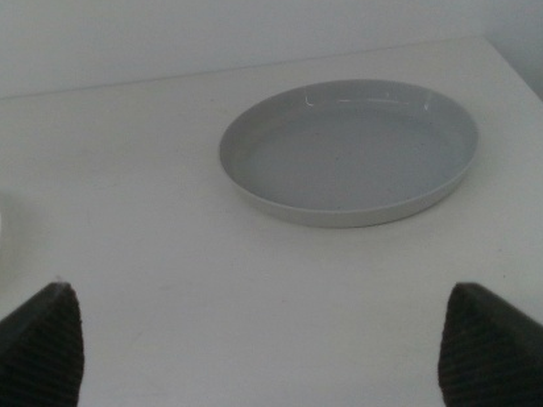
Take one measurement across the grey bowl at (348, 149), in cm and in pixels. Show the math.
Physical size: about 17.8 cm
Opposite edges: (219, 153), (475, 153)
Size in pixels = 475 - 219 = 256 px
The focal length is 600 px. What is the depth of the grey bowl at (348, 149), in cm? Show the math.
Depth = focal length * physical size / size in pixels = 600 * 17.8 / 256 = 41.7 cm
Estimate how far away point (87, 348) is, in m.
0.328
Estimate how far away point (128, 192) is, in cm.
45.2
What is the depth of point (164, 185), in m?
0.456
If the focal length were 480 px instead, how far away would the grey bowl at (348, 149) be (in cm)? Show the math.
Depth = focal length * physical size / size in pixels = 480 * 17.8 / 256 = 33.4 cm
